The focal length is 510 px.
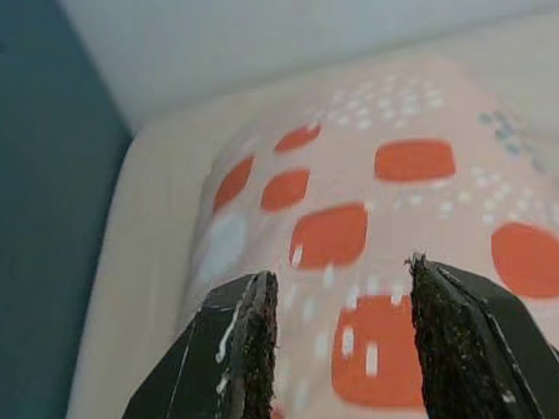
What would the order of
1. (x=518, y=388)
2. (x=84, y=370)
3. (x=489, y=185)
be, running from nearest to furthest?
(x=518, y=388)
(x=489, y=185)
(x=84, y=370)

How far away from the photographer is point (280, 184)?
40.0 cm

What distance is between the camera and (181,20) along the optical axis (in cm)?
85.4

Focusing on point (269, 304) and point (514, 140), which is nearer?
point (269, 304)

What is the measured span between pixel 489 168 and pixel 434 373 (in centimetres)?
30.2

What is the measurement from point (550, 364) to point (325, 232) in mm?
277

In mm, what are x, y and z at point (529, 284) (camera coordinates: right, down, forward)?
(145, 44, 289)

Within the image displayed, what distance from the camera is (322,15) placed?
0.869 meters

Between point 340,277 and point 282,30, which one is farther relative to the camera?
point 282,30

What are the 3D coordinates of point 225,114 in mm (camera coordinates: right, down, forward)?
(-90, -159, 872)

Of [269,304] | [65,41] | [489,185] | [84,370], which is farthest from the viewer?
[65,41]

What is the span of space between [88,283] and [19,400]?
203 millimetres

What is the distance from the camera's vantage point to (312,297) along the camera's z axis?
1.006 feet

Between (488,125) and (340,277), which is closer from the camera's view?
(340,277)

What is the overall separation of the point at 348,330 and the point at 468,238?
0.098 metres

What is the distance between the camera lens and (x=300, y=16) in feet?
2.845

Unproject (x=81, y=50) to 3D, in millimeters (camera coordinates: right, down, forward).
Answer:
(-315, -253, 834)

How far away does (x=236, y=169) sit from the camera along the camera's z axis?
1.529 ft

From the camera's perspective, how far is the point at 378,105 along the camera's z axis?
1.495 feet

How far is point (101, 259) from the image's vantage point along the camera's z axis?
2.199 ft

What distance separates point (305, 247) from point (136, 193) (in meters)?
0.491

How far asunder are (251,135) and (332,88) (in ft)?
0.311

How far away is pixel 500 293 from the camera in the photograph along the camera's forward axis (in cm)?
7.9
